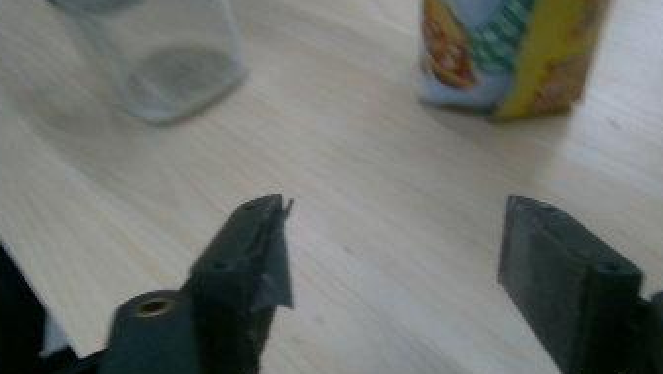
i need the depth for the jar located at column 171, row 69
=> 8.8 inches
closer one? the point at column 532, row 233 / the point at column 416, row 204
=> the point at column 532, row 233
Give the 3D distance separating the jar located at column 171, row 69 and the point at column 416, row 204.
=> 5.6 inches
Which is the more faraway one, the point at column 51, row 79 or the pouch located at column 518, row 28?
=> the point at column 51, row 79
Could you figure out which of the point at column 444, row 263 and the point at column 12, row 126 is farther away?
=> the point at column 12, row 126
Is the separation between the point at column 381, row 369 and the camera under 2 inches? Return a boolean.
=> false
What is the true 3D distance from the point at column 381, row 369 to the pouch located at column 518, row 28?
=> 5.4 inches
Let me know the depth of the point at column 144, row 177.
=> 8.6 inches
